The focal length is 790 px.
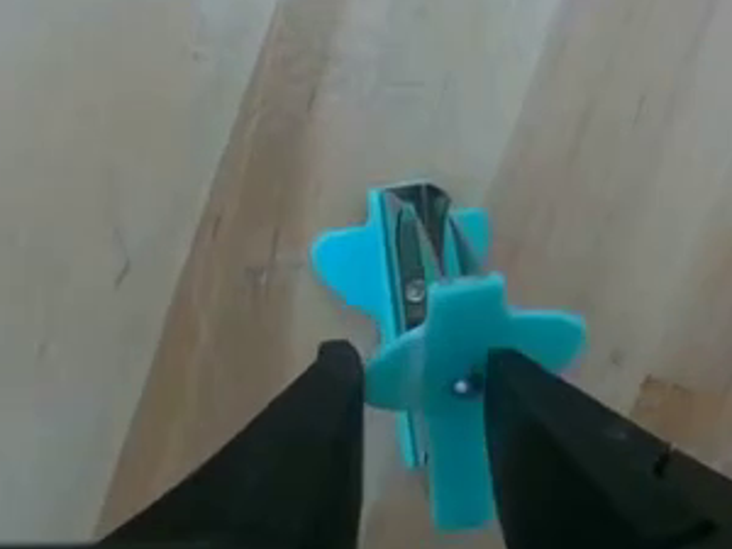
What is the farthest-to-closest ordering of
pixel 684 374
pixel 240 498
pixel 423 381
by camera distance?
pixel 684 374
pixel 423 381
pixel 240 498

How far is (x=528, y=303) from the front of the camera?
14.7 centimetres

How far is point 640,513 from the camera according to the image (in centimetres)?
6.4

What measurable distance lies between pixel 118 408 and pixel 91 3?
2.59 inches

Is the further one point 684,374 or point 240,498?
point 684,374

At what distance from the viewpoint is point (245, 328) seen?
0.445 ft

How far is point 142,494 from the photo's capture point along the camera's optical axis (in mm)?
138

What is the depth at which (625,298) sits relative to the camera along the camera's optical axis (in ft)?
0.498

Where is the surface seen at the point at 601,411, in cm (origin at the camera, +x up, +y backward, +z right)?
(-1.5, -8.6, 2.5)

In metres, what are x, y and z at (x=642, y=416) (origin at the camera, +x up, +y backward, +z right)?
(-0.028, -0.158, 0.055)

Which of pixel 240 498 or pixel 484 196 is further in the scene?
pixel 484 196

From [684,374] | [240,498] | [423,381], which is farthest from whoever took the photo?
[684,374]

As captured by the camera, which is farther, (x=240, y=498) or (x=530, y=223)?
(x=530, y=223)

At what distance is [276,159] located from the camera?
13.1 centimetres

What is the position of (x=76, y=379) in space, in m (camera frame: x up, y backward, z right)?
(-0.017, -0.131, -0.048)

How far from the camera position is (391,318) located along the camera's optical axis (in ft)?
0.416

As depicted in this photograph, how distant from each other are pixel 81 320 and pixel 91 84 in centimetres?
3.8

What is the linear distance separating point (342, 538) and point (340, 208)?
64 millimetres

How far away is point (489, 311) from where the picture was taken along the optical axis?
107mm

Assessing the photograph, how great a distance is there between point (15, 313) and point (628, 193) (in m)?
0.109

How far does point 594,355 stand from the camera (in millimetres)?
153

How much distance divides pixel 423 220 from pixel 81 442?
0.068 m
